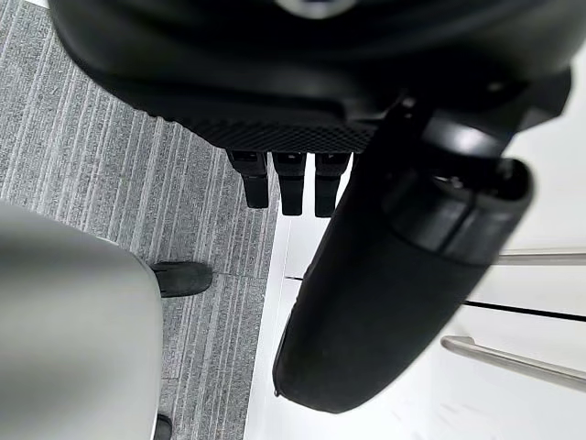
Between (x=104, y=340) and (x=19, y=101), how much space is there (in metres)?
0.611

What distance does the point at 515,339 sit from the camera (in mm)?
192

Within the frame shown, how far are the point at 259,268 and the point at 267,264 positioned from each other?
2.2 cm

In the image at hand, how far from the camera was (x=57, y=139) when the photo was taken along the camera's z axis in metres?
0.501

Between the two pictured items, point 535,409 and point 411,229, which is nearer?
point 411,229

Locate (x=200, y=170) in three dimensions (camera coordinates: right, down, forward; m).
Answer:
(-0.231, -0.137, 0.603)

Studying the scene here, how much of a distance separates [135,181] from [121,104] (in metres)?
0.155

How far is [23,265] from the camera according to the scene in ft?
0.392

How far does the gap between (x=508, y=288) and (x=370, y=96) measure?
0.217m

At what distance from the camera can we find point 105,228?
521 millimetres

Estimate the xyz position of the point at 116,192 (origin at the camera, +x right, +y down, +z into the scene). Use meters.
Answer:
(-0.369, -0.080, 0.534)

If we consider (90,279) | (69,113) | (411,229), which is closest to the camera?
(411,229)

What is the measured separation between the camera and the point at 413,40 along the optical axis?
0.125 feet

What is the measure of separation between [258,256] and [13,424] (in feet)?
1.819

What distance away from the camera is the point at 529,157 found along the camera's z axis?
0.200 metres

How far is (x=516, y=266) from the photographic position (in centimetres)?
20.0

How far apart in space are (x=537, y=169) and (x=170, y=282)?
22.79 inches

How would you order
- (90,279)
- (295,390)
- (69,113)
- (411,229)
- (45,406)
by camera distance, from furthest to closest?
(69,113) → (90,279) → (45,406) → (295,390) → (411,229)

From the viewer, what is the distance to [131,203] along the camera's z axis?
1.779ft

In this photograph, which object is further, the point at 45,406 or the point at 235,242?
the point at 235,242

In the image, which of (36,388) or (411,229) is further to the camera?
(36,388)

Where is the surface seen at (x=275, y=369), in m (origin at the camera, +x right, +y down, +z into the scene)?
(-0.009, 0.038, 0.076)

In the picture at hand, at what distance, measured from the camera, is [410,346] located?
59mm
